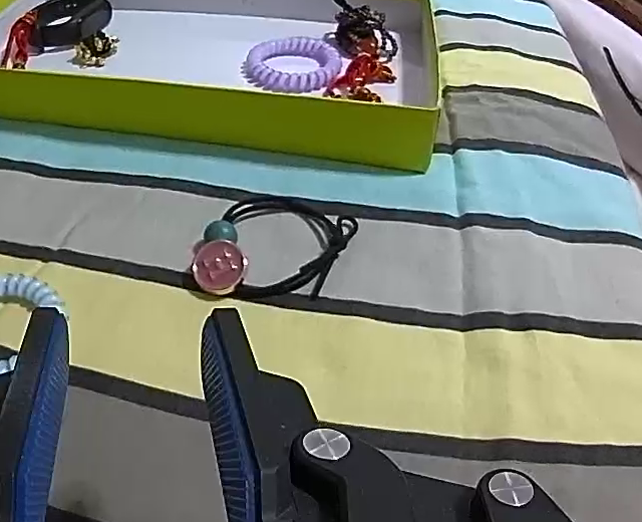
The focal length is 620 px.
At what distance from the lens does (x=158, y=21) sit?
375mm

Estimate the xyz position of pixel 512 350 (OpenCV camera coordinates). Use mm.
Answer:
(71, 33, 217)

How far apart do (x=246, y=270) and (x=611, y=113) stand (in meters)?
0.387

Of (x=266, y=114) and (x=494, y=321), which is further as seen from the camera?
(x=266, y=114)

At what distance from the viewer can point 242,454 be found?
85 millimetres

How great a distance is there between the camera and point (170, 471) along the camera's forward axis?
0.577ft

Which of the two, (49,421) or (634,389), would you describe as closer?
(49,421)

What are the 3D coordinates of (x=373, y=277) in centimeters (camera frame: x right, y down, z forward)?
(2.1, 0.7, 23.9)

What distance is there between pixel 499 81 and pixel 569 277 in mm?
140

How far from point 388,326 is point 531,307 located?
0.058 meters

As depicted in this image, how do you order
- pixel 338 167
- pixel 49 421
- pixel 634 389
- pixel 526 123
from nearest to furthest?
pixel 49 421
pixel 634 389
pixel 338 167
pixel 526 123

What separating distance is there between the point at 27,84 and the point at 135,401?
7.03 inches

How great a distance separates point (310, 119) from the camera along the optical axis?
26.9cm

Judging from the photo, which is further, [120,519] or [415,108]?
[415,108]

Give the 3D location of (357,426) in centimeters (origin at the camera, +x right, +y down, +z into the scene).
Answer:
(1.4, 5.2, 19.4)

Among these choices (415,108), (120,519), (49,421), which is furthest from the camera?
(415,108)

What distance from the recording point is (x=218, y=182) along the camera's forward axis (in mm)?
270

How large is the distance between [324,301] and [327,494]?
0.150 metres

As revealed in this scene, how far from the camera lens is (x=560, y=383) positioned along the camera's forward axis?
8.16 inches

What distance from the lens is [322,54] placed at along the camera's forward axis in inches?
13.39

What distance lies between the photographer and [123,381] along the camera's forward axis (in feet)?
0.643

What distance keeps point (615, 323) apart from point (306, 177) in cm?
15.0

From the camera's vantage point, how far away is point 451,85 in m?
0.332
